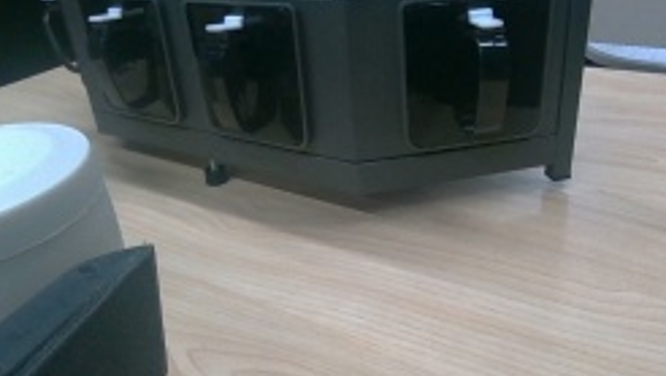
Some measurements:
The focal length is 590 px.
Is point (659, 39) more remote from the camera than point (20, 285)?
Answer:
yes
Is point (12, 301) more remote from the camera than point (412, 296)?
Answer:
no
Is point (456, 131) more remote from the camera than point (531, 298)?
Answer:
yes
